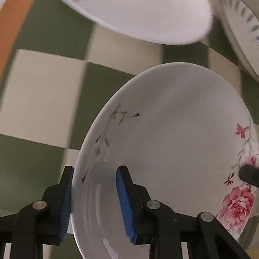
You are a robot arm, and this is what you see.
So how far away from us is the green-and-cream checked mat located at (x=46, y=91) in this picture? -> Roughly 6.0 inches from the viewpoint.
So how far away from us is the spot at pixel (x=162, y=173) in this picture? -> Roughly 6.4 inches from the viewpoint.
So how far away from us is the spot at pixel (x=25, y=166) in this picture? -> Roughly 5.6 inches from the viewpoint.
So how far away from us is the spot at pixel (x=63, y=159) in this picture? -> Roughly 6.1 inches from the viewpoint.
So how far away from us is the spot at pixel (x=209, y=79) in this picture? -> Roughly 5.5 inches from the viewpoint.
